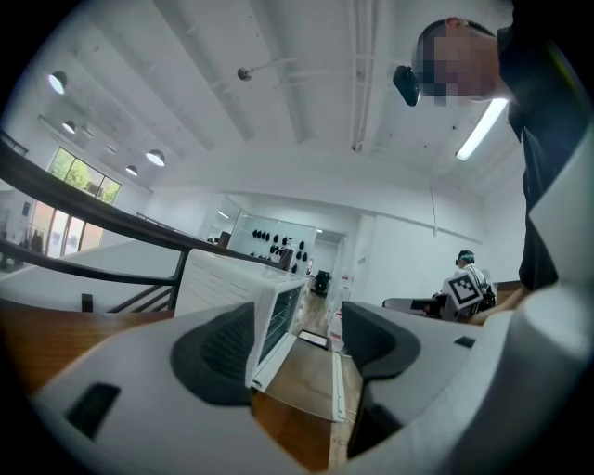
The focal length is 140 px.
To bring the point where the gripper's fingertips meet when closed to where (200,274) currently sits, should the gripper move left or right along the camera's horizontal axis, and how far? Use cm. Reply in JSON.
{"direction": "left", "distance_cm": 23.0}

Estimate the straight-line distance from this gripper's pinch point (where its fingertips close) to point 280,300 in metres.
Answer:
0.50

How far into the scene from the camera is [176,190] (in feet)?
11.20

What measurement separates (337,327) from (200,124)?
5022mm

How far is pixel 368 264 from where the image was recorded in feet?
6.35

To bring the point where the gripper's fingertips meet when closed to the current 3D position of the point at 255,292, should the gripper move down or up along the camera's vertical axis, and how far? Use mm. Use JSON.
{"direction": "down", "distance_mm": 56}

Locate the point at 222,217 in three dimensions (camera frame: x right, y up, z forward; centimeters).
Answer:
(-232.0, 53.6, 407.4)

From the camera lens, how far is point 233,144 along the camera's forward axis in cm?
309.7

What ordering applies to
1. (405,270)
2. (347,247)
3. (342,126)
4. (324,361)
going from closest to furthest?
(324,361), (405,270), (342,126), (347,247)

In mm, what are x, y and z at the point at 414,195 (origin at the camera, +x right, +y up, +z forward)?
(1993, 665, 1901)

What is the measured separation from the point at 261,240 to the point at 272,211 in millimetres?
998

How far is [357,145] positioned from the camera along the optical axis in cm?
215.0

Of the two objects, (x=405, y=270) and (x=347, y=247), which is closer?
(x=405, y=270)

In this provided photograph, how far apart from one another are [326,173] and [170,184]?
180.96 inches

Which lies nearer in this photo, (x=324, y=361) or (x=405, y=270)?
(x=324, y=361)

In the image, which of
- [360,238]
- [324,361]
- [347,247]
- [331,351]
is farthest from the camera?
[347,247]

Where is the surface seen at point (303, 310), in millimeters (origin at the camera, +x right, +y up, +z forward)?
(174, -1946, 3320)

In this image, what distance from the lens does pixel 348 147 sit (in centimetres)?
239.4

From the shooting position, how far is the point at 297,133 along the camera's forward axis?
2.42 m

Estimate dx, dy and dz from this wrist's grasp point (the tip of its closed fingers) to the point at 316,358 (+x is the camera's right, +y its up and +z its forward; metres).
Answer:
(0.067, -0.398, 0.296)

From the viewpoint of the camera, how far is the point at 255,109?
7.043 feet

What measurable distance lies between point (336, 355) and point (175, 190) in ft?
17.17

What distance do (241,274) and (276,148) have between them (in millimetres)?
3155

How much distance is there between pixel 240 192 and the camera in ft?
8.73

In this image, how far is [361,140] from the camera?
2052mm

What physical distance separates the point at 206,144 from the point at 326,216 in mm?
3983

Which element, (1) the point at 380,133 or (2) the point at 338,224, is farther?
(2) the point at 338,224
